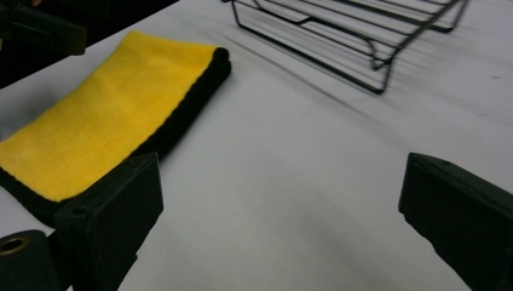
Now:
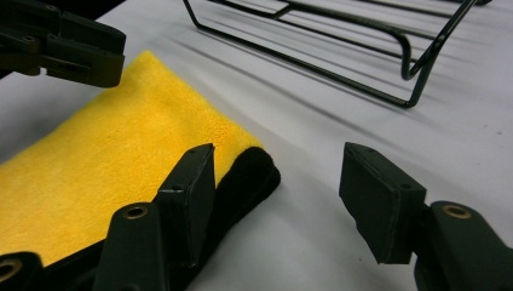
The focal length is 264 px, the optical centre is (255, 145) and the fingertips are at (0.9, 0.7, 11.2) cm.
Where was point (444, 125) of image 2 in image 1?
[401, 106]
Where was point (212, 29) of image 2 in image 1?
[249, 29]
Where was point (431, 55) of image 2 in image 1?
[392, 57]
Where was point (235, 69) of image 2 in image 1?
[264, 58]
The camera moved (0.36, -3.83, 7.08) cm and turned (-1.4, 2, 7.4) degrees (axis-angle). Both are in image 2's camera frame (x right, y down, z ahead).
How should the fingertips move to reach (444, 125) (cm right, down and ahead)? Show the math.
Match in image 1: (401, 106)
Lens distortion: small
Without the rotation = (401, 106) rotated by (1.4, -2, -7.4) degrees = (383, 82)
Shift in x = 383 - 444 = -61 px
Pixels from centre = 383 - 255 = 128 px
Depth = (focal length · move right - pixels from centre · move ahead) / shift = (264 · 0.36 - 128 · 7.08) / (-61) = (95.04 - 906.24) / (-61) = -811.2 / (-61) = 13.3 cm
Right of the camera = (x - centre x) · depth / focal length = (444 - 255) · 13.3 / 264 = 9.5 cm
Down from the camera = (y - centre y) · depth / focal length = (125 - 145) · 13.3 / 264 = -1.0 cm
From the fingertips = (right, down, depth) - fingertips = (9.5, -1.0, 13.3) - (0.9, 0.7, 11.2) = (8.6, -1.7, 2.1) cm
Between the fingers? no
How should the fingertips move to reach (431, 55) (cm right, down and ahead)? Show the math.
Match in image 1: (392, 57)
Lens distortion: small
Without the rotation = (392, 57) rotated by (1.4, -2, -7.4) degrees = (369, 35)
Shift in x = 369 - 431 = -62 px
Pixels from centre = 369 - 255 = 114 px
Depth = (focal length · move right - pixels from centre · move ahead) / shift = (264 · 0.36 - 114 · 7.08) / (-62) = (95.04 - 807.12) / (-62) = -712.08 / (-62) = 11.5 cm
Right of the camera = (x - centre x) · depth / focal length = (431 - 255) · 11.5 / 264 = 7.7 cm
Down from the camera = (y - centre y) · depth / focal length = (55 - 145) · 11.5 / 264 = -3.9 cm
From the fingertips = (right, down, depth) - fingertips = (7.7, -3.9, 11.5) - (0.9, 0.7, 11.2) = (6.8, -4.6, 0.3) cm
Between the fingers? no
